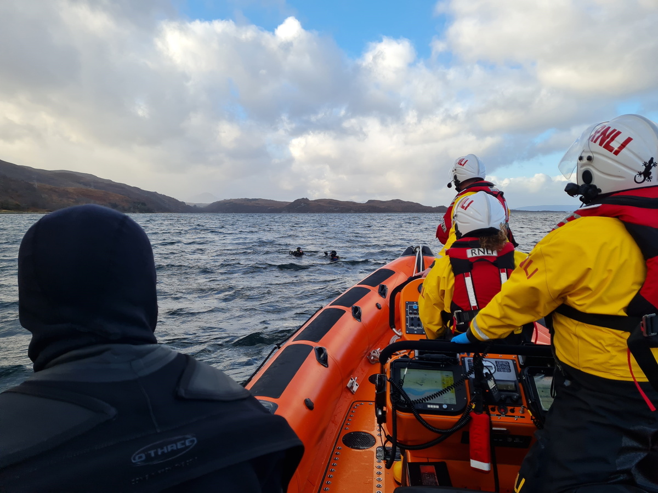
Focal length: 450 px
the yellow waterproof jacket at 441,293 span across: 2 ft
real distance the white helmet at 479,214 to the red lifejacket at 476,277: 1 ft
